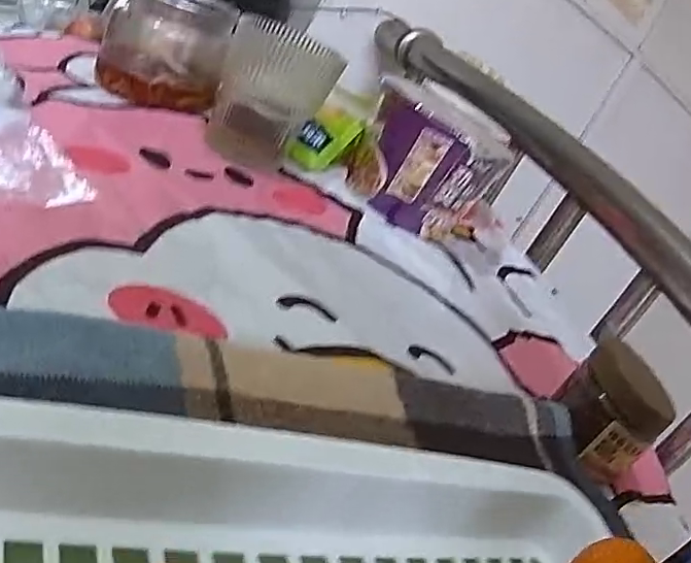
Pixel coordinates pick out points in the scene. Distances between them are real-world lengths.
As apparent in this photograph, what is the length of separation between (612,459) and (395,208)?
265mm

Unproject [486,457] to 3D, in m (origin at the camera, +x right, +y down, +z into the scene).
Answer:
(0.077, 0.087, 0.322)

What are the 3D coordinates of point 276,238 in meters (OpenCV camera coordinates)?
(-0.043, -0.028, 0.409)

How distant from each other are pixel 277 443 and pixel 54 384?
0.085 m

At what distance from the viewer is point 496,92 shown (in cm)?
83.4

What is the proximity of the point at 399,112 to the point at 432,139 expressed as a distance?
0.036 meters

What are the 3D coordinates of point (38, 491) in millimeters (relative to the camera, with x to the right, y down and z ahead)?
(-84, 56, 151)

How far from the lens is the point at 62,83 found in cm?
47.3

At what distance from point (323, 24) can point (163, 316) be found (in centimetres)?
90.7

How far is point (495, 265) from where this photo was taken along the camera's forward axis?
612 mm

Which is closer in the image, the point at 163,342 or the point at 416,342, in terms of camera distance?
the point at 163,342

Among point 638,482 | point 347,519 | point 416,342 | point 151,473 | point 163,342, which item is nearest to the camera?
point 151,473

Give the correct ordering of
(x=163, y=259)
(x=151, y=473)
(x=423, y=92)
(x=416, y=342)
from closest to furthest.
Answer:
1. (x=151, y=473)
2. (x=163, y=259)
3. (x=416, y=342)
4. (x=423, y=92)

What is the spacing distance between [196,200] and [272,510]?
9.86 inches

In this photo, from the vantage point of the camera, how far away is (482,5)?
43.63 inches

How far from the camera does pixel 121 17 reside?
490 mm

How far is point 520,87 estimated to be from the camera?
1235mm

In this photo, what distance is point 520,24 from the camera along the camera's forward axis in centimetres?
115.0

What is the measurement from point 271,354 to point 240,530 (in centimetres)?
11.0

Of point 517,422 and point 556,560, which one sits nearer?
point 556,560

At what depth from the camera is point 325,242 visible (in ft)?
1.455

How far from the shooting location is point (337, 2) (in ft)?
3.410

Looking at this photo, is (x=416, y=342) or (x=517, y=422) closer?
(x=517, y=422)
